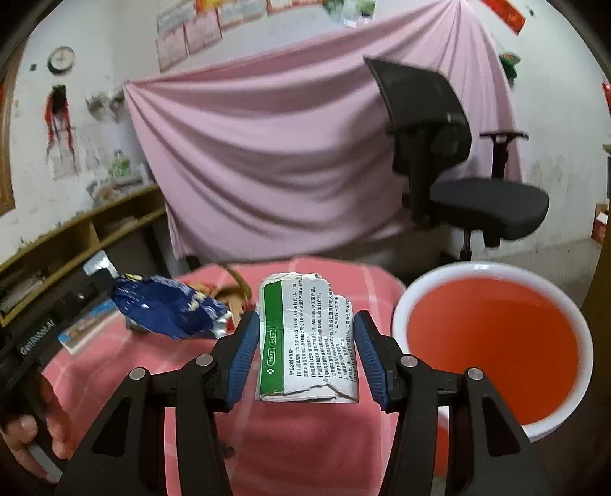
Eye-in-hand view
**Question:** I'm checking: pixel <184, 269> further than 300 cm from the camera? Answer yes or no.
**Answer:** no

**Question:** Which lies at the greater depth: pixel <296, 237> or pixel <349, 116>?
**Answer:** pixel <296, 237>

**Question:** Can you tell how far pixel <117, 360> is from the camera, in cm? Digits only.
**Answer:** 20.2

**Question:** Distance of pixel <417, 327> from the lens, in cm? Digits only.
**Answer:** 24.8

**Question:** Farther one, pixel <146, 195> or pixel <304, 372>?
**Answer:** pixel <146, 195>

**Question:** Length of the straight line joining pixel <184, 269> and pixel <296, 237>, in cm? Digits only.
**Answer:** 77.8

